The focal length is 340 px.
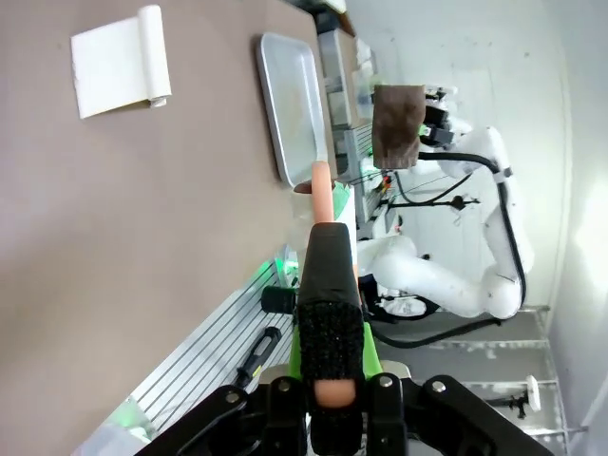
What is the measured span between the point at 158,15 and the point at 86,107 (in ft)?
0.422

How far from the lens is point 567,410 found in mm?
2258

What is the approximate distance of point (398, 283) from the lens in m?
0.919

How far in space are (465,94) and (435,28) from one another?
2.505ft

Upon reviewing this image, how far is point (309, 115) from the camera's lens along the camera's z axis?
916 mm

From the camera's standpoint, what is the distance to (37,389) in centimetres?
25.6

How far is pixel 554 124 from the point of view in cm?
278.6

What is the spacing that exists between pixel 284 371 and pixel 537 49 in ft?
12.909

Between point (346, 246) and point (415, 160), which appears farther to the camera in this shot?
point (415, 160)

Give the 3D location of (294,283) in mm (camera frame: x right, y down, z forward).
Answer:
(-31, 153, 1044)

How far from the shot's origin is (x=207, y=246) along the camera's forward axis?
0.538m

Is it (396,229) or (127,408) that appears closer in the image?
(127,408)

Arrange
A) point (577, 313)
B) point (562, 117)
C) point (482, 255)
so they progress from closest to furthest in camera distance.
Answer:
point (577, 313) < point (562, 117) < point (482, 255)

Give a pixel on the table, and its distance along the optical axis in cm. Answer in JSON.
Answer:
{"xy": [113, 209], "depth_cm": 37.2}

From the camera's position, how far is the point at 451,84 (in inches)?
123.61

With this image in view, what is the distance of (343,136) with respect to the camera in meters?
2.013

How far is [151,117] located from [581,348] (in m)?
3.500

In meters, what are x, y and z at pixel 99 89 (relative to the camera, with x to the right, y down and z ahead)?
(-0.227, -0.159, 0.313)
